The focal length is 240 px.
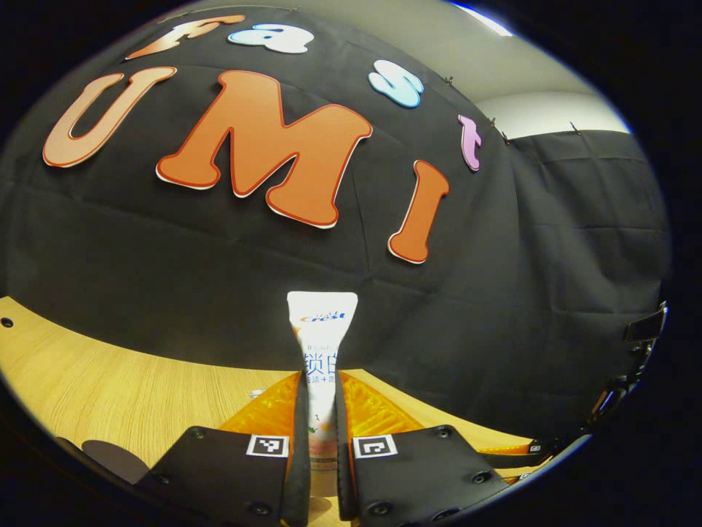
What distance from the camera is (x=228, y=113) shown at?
1.051 feet

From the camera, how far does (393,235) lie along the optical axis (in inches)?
23.91

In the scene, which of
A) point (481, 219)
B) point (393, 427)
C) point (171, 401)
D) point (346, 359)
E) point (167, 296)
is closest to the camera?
point (393, 427)

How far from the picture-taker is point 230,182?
0.38 metres

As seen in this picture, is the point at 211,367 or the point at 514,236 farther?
the point at 514,236

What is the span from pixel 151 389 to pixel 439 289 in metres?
0.85

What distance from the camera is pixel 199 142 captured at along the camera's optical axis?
0.31 meters

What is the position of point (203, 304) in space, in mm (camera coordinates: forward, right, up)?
(399, -295, -92)

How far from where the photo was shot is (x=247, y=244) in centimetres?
42.7

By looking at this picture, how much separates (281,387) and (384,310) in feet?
1.88

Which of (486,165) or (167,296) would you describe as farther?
(486,165)

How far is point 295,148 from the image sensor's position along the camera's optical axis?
41.8 cm

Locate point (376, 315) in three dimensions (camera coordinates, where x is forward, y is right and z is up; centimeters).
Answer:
(64.5, 7.4, -16.7)

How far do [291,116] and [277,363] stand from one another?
656 millimetres

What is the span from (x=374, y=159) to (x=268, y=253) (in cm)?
36.5

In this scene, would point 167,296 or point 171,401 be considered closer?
point 171,401

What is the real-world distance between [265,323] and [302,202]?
313 millimetres

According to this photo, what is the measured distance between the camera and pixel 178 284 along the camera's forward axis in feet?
1.19

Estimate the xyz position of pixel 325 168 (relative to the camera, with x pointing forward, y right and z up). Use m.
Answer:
(0.466, -0.051, 0.233)

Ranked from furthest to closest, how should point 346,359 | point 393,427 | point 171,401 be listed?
point 346,359 > point 171,401 > point 393,427

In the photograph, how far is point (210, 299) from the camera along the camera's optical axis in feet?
1.33

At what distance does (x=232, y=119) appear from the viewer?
1.083 ft

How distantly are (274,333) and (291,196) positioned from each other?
1.143ft
